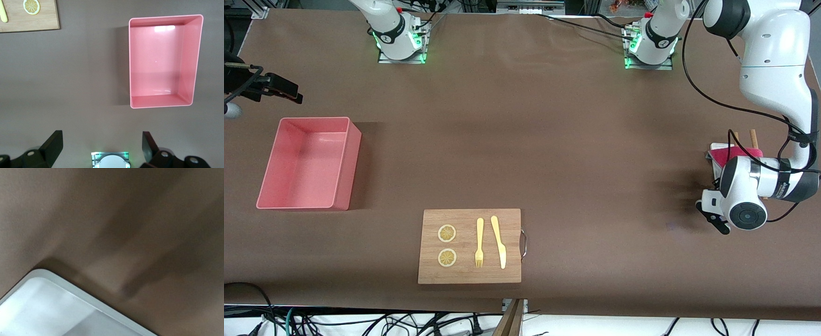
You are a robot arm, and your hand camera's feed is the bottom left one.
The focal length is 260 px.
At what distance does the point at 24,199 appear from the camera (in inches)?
5.47

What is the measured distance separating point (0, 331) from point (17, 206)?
0.13 m

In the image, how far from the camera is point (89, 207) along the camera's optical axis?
0.479ft

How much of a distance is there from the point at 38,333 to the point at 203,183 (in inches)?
6.96

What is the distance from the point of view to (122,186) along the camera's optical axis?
14.0 centimetres

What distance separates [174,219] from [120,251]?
0.04 metres

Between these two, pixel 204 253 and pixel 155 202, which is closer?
pixel 155 202

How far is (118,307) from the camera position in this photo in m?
0.21

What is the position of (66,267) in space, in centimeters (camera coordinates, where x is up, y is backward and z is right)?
(-1.0, -17.4, -3.2)

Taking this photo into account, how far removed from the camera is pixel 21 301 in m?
0.19

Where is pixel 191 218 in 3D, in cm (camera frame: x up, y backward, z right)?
(2.0, -15.6, 4.7)

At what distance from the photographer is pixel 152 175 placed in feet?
0.45

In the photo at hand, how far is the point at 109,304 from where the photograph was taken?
0.20 meters

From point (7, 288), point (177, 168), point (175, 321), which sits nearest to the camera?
point (177, 168)

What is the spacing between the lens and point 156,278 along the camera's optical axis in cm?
18.7

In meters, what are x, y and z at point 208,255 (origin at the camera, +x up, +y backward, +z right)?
(-0.002, -0.176, 0.063)

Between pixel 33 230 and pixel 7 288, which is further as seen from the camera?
pixel 7 288

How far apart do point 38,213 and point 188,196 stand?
8.5 centimetres

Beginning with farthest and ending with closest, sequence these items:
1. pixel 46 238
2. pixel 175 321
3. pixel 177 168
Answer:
pixel 175 321 > pixel 46 238 > pixel 177 168

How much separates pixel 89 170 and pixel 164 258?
7.9 centimetres

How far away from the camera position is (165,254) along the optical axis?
6.81 inches

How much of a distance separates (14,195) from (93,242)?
55 mm

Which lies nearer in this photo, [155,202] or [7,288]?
[155,202]
